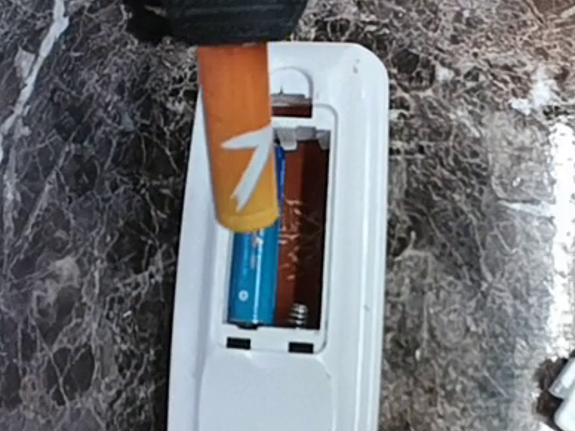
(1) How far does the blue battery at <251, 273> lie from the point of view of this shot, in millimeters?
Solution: 112 mm
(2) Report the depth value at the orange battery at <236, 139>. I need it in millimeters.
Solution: 70 mm
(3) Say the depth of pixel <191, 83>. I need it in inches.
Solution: 5.7 in
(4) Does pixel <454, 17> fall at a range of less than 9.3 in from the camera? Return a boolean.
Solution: True
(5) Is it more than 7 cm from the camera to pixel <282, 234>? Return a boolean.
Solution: True
